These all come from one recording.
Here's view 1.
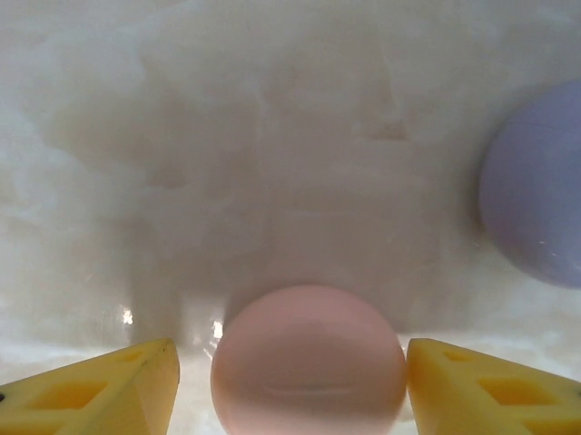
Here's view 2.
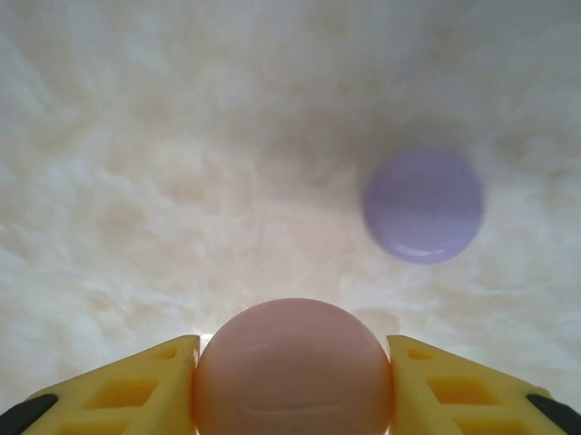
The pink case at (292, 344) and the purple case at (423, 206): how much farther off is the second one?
6.6 cm.
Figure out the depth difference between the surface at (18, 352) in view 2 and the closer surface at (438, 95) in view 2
6.7 cm.
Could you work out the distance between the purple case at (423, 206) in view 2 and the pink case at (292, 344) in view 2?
9.1 cm.
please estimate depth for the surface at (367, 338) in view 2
8.4 cm.
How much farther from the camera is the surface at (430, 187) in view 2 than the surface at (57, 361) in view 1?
4.3 cm.
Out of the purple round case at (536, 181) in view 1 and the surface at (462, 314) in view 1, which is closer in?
The purple round case at (536, 181) in view 1.
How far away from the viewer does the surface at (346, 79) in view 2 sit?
16.1 cm.
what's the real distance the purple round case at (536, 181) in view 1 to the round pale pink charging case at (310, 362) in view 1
6.3 cm.
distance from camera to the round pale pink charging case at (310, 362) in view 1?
8.1 cm.
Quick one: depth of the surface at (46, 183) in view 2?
20.1 cm.
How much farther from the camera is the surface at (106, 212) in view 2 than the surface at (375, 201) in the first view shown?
10.3 cm.
